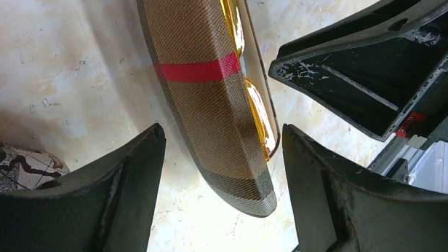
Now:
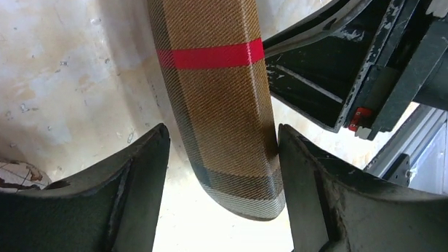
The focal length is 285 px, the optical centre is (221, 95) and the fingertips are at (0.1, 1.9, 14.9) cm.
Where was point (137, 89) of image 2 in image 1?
[148, 88]
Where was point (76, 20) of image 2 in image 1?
[95, 23]
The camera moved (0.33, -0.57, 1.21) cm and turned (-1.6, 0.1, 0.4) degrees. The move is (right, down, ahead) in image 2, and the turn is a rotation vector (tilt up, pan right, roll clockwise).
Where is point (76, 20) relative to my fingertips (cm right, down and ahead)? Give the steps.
Match in image 1: (95, 23)
Lens distortion: small
Without the rotation = (95, 23) rotated by (1.6, -0.1, -0.4) degrees = (93, 15)
Shift in x = 93 − 76 = 17 px
Pixels from centre = 93 − 221 = -128 px
Depth = (focal length × move right − pixels from centre × move ahead) ÷ shift = (285 × 0.33 − (-128) × 1.21) ÷ 17 = (94.05 − (-154.88)) ÷ 17 = 248.93 ÷ 17 = 14.6 cm
Right of the camera = (x − centre x) × depth ÷ focal length = (76 − 221) × 14.6 ÷ 285 = -7.4 cm
Down from the camera = (y − centre y) × depth ÷ focal length = (20 − 95) × 14.6 ÷ 285 = -3.8 cm
Offset = (right, down, depth) − fingertips = (-7.4, -3.8, 14.6) − (0.1, 1.9, 14.9) = (-7.5, -5.7, -0.3) cm
Between the fingers? no
